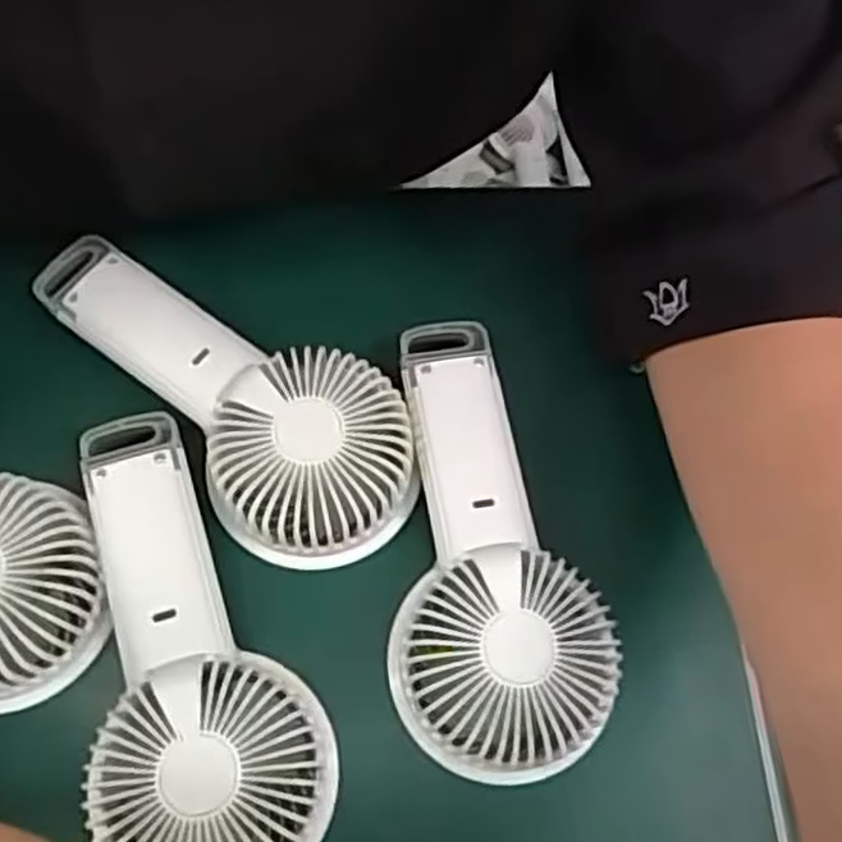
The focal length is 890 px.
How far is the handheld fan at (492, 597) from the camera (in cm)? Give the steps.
Opposite edges: (483, 325), (480, 783)
Real size ≈ 18.3 cm
Size in the image = √((483 − 480)² + (783 − 325)²) = 458 px
Distance from the camera = focal length × real size / size in the image = 890 × 18.3 / 458 = 35.6 cm
